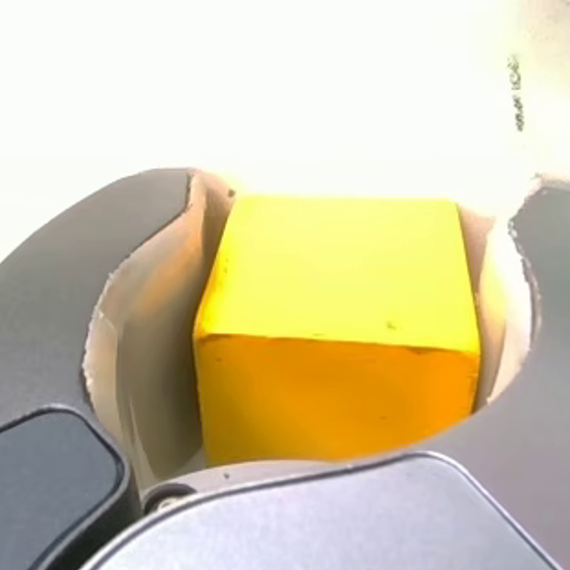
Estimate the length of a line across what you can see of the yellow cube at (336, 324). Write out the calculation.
Actual size ~ 4.0 cm
Edges: (194, 331), (476, 319)
Size in pixels = sqrt((476 - 194)**2 + (331 - 319)**2) = 282 px
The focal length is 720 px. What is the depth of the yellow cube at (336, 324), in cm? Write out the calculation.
Depth = focal length * actual size / size in pixels = 720 * 4.0 / 282 = 10.2 cm
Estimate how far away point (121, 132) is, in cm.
13.4
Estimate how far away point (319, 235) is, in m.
0.119
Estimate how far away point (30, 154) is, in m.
0.141
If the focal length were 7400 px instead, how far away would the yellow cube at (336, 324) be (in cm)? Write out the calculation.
Depth = focal length * actual size / size in pixels = 7400 * 4.0 / 282 = 105.0 cm
